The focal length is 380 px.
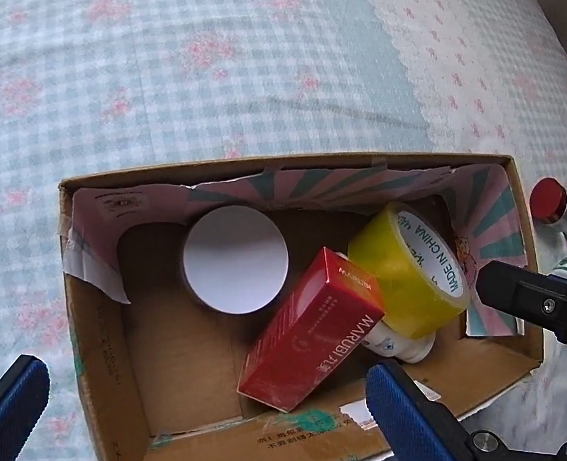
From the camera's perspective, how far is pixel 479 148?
36.7cm

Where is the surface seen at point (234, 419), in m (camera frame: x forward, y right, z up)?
(0.246, -0.031, -0.136)

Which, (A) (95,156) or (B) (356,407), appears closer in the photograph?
(B) (356,407)

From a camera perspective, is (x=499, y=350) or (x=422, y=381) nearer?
(x=422, y=381)

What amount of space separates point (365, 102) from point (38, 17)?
1.031ft

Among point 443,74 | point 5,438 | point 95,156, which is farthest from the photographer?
point 443,74

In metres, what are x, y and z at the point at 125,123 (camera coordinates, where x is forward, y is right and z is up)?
(0.264, -0.117, 0.084)

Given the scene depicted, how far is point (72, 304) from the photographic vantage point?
5.85 inches

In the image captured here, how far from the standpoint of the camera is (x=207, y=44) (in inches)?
11.61

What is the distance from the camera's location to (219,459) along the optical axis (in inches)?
7.32

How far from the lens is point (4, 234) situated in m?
0.223

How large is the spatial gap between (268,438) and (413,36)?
40.9cm

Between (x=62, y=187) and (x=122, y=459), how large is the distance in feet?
0.466

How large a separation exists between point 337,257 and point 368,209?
91mm

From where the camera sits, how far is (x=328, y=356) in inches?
8.39

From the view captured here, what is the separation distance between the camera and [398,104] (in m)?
0.340

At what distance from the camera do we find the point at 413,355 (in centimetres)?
26.8

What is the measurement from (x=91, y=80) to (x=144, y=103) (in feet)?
0.170

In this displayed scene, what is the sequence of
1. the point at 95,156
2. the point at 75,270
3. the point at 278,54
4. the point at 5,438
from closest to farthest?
the point at 5,438, the point at 75,270, the point at 95,156, the point at 278,54

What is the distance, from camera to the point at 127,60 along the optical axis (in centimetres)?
27.2

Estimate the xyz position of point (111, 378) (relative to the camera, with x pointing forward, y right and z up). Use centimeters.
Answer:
(17.9, -9.1, -8.1)

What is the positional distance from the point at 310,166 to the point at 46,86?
0.226m

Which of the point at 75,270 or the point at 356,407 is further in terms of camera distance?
the point at 356,407
